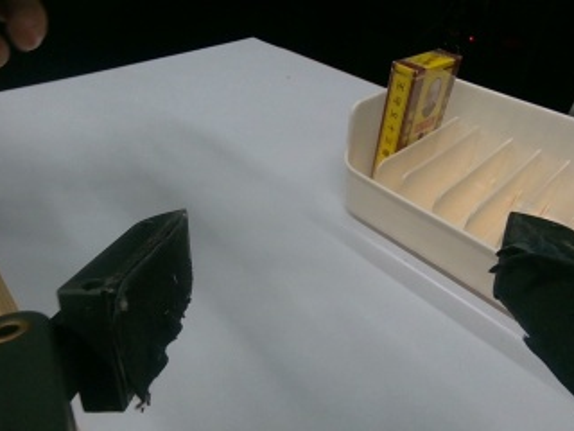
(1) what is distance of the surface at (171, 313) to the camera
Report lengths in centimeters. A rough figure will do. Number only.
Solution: 8
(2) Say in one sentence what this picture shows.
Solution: Two dark gripper fingers reach over a pale tabletop toward a cream divided tray with a small yellow and brown box standing in it.
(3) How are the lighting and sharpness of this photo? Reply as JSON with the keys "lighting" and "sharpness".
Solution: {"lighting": "dim, with a very dark background", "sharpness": "slightly soft and grainy"}
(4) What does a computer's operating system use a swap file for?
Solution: Extra memory space on disk
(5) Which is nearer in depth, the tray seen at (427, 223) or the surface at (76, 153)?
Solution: tray seen at (427, 223)
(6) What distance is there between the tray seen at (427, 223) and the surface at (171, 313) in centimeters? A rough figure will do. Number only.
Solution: 23
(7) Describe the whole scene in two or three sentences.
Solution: A pale table stands against a nearly black background, with a cream plastic tray on the right that has several slanted dividers. A yellow and brown box with printed writing stands upright at the tray's left end. The worn, dark fingers of a gripper show at the lower left and right, and someone's fingertips are just visible in the top left corner.
